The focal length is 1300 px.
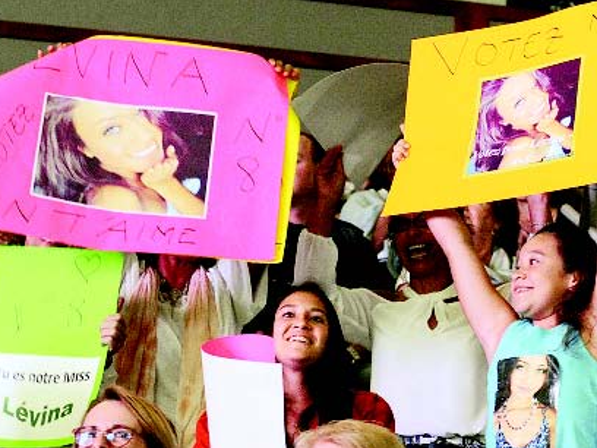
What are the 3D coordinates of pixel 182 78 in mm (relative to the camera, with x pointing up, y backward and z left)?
(350, -3135, 280)

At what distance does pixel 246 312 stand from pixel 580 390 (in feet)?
3.36

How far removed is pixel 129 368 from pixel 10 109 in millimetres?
679

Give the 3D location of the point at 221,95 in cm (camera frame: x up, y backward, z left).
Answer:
(31, -312, 18)

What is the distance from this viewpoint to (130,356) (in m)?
3.11

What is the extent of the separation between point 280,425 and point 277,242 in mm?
523

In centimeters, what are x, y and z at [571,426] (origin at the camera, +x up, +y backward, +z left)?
(-38, -245, -52)

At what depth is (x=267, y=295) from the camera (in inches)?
131

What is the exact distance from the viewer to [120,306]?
3101mm

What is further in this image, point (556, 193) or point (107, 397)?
point (556, 193)

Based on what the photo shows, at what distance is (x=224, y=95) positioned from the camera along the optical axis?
123 inches

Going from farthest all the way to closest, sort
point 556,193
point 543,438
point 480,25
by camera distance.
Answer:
1. point 480,25
2. point 556,193
3. point 543,438

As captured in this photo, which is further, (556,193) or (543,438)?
(556,193)

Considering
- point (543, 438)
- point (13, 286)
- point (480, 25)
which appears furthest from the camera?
point (480, 25)

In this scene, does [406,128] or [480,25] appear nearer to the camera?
[406,128]

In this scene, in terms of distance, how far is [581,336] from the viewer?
2.57 m

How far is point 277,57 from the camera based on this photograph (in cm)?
476

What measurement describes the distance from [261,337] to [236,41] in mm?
2096

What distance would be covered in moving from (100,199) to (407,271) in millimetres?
897

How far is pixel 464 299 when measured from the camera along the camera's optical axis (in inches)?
109

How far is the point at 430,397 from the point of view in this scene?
301cm

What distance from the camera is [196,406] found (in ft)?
10.1

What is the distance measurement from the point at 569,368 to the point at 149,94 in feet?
4.00
